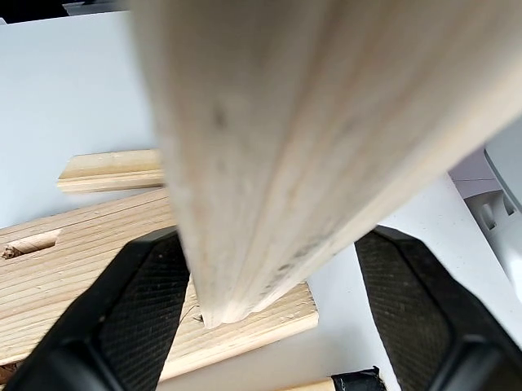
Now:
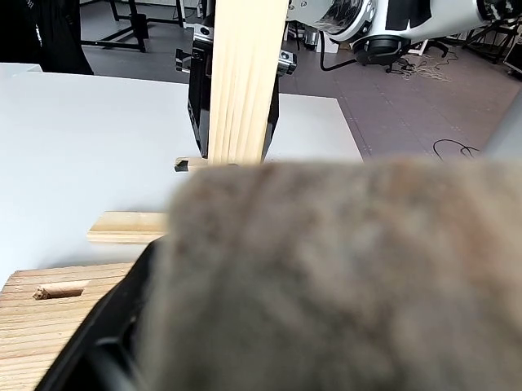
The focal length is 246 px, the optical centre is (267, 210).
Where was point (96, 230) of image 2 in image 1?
[66, 178]
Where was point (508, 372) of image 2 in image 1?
out of view
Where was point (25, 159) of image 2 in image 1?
out of view
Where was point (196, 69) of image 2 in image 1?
out of view
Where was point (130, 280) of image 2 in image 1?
on the gripper
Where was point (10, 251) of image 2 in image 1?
out of view
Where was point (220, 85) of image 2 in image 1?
out of view
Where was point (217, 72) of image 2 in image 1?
out of view
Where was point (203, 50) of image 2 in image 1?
out of view
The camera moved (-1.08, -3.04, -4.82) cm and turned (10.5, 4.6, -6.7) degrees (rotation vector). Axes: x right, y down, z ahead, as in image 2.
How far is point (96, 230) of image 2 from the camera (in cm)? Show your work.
Same point in image 1: (66, 178)
Lens distortion: small
Corrected for the turn = (66, 178) rotated by (-10.5, -4.6, 6.7) degrees = (37, 197)
Shift in x = 37 - 96 = -59 px
Pixels from centre = 37 - 267 = -230 px
Depth = (focal length · move right - pixels from centre · move ahead) / shift = (246 · (-1.08) - (-230) · (-4.82)) / (-59) = (-265.68 - 1108.6) / (-59) = -1374.28 / (-59) = 23.3 cm
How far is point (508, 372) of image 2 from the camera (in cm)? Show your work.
Same point in image 1: out of view, so can't triangulate
Depth ≈ 6.3 cm
